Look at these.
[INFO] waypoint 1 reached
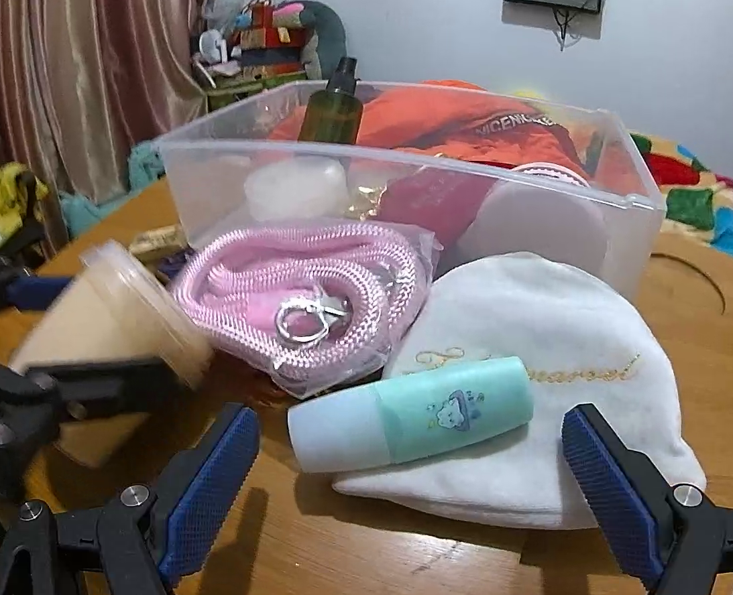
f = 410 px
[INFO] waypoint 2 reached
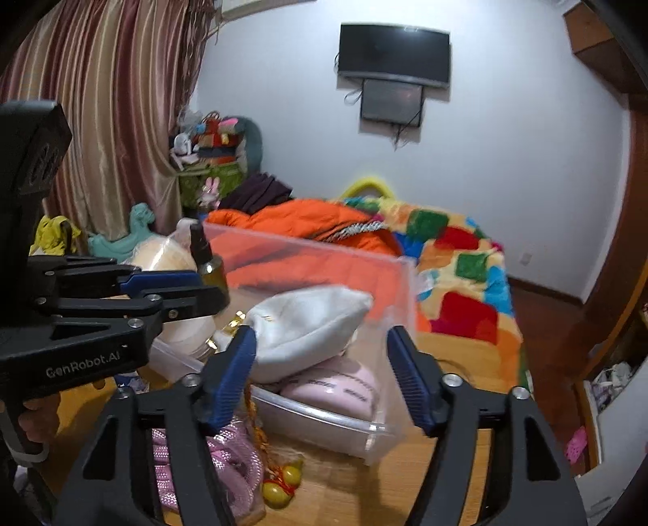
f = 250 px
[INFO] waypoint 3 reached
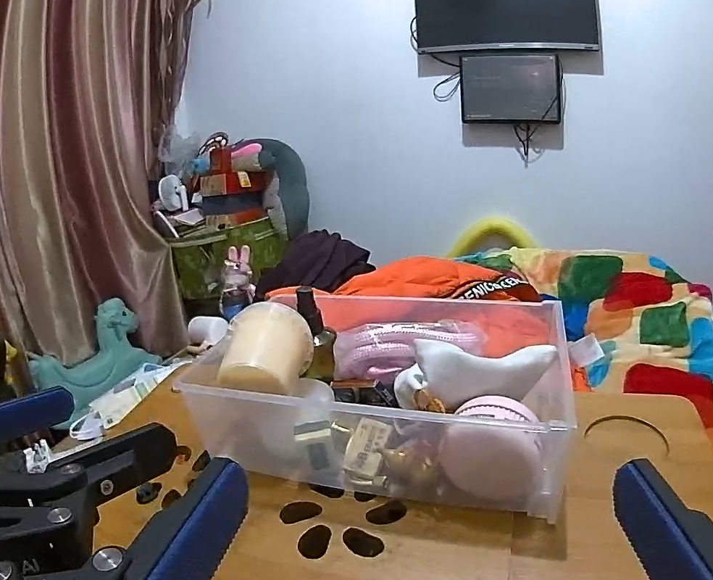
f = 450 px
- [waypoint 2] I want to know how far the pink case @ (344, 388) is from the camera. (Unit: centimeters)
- Roughly 12.6 centimeters from the viewpoint.
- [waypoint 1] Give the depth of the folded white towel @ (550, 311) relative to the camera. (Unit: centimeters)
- The camera is 12.6 centimeters from the folded white towel @ (550, 311).
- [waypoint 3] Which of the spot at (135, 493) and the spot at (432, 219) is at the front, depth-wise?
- The spot at (135, 493) sits closer.
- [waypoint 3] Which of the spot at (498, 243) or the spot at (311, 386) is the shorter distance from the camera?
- The spot at (311, 386) is nearer.
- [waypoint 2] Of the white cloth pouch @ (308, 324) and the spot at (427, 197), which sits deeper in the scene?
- The spot at (427, 197).
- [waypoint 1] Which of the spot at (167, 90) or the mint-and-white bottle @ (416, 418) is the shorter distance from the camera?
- Looks like the mint-and-white bottle @ (416, 418).
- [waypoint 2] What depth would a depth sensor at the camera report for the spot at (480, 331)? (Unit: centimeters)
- Estimated at 43.9 centimeters.
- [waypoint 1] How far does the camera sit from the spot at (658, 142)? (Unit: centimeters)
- Approximately 74.3 centimeters.
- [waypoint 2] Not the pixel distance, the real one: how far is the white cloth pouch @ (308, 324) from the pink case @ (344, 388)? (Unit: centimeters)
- That's roughly 4.2 centimeters.
